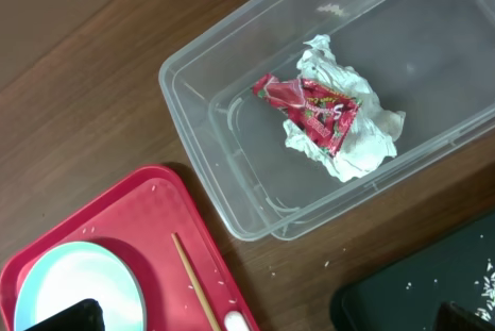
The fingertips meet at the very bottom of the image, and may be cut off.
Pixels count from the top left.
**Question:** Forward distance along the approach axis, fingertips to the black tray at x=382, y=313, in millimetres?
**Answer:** 183 millimetres.

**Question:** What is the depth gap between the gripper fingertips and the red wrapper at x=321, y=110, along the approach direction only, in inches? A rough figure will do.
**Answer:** 10 inches.

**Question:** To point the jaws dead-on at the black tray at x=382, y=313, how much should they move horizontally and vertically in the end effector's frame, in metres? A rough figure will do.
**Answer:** 0.11 metres to the right; 0.17 metres down.

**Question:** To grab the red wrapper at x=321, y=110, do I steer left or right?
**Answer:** Right.

